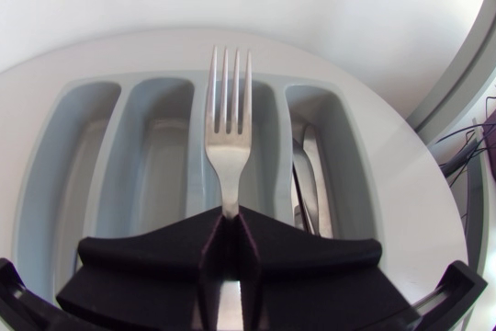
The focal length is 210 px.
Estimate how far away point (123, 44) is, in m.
0.299
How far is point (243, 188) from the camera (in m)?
0.173
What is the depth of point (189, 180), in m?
0.149
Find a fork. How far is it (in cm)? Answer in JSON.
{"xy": [228, 138], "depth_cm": 8.9}
